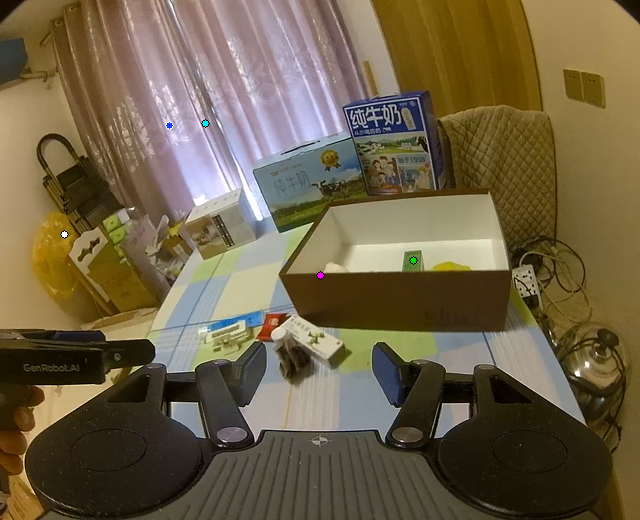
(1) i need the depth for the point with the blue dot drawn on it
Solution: Around 148.6 cm.
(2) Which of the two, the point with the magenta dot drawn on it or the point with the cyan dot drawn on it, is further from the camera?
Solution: The point with the cyan dot drawn on it.
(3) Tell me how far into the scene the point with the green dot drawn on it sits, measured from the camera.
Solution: Around 48.6 cm.
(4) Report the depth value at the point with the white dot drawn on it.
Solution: Around 122.4 cm.
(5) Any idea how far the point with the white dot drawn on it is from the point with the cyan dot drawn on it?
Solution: Around 104.2 cm.
